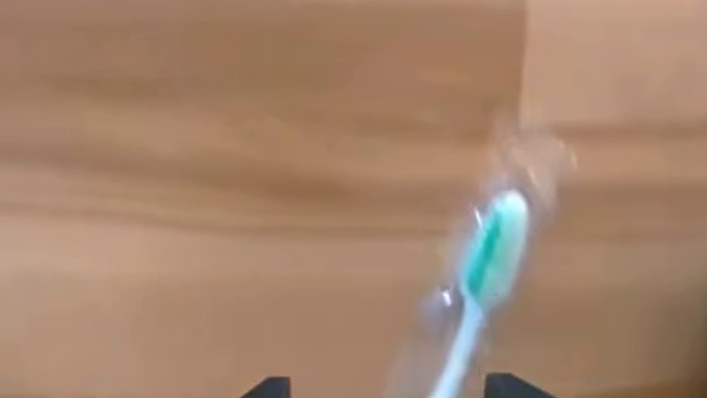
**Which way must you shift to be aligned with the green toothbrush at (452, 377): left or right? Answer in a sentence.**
Relative to the gripper, the green toothbrush at (452, 377) is on the right.

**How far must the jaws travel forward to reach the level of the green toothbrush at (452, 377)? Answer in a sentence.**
Measured along the approach axis, the fingertips are short of the green toothbrush at (452, 377) by 6.4 centimeters.

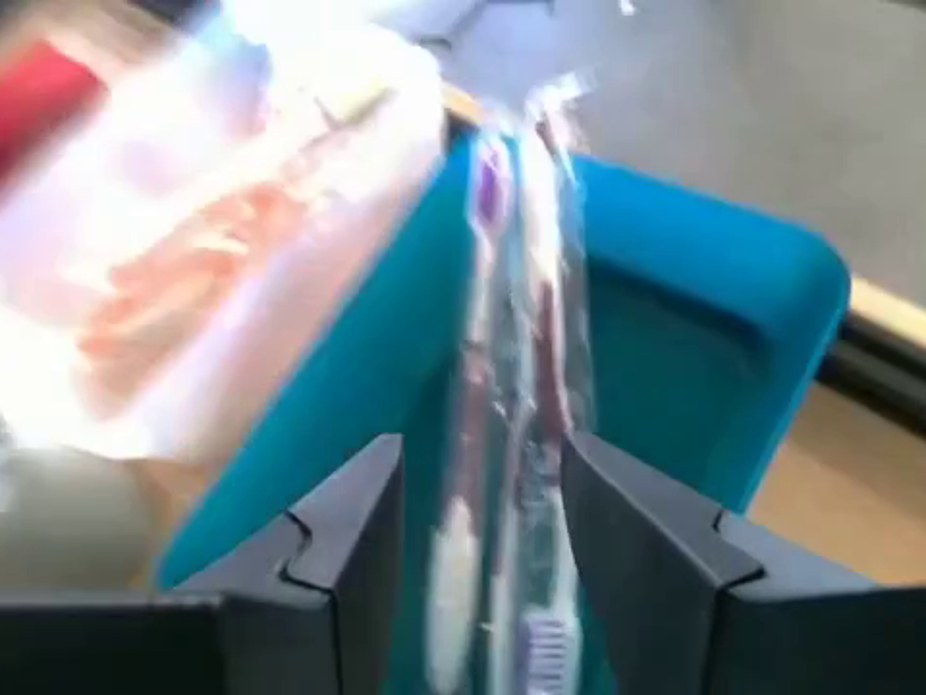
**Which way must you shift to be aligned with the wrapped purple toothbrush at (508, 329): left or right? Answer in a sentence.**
Relative to the gripper, the wrapped purple toothbrush at (508, 329) is on the right.

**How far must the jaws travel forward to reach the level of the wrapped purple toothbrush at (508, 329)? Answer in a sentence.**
Measured along the approach axis, the fingertips are short of the wrapped purple toothbrush at (508, 329) by 9.3 centimeters.

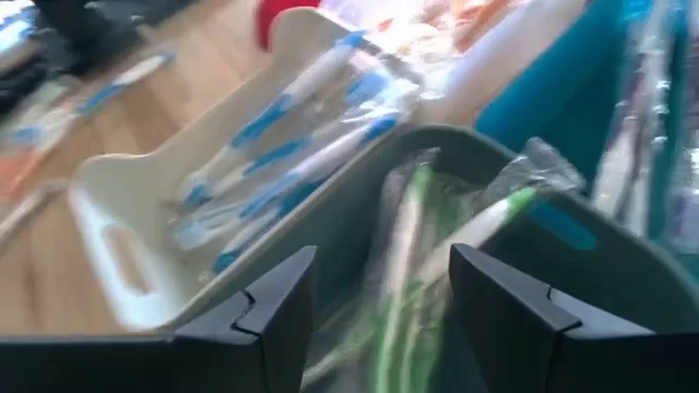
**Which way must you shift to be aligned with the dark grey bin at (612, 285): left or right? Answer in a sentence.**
Relative to the gripper, the dark grey bin at (612, 285) is on the right.

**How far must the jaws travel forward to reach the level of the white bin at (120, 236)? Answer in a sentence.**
Measured along the approach axis, the fingertips are short of the white bin at (120, 236) by 10.1 centimeters.

